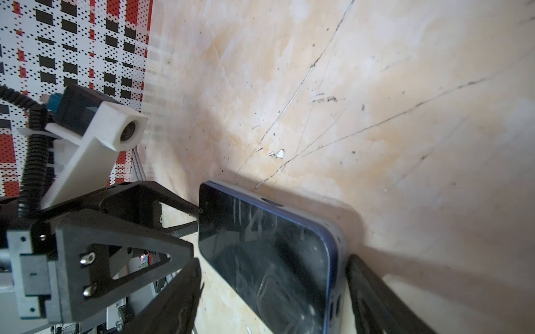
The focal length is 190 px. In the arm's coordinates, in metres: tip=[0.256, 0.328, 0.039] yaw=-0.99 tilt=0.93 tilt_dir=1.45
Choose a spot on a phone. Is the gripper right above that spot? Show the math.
Phone: at (275, 251)
Going straight down, the gripper lands at: (287, 261)
Gap right in the picture ≈ -0.009 m
Gap up in the picture ≈ 0.003 m
Picture right, in the arm's axes = (cos(yaw), sin(yaw)) = (cos(-0.99), sin(-0.99)) = (0.549, -0.836)
Picture up, in the arm's axes = (-sin(yaw), cos(yaw)) = (0.836, 0.549)
Move = gap right × picture right + gap up × picture up = -0.009 × (0.549, -0.836) + 0.003 × (0.836, 0.549) = (-0.002, 0.009) m
Goal = tip + move = (0.256, 0.328) + (-0.002, 0.009) = (0.254, 0.337) m
Distance to move = √((-0.002)² + 0.009²) = 0.009 m
Lined up (within 0.02 m)? 0.009 < 0.02, so yes
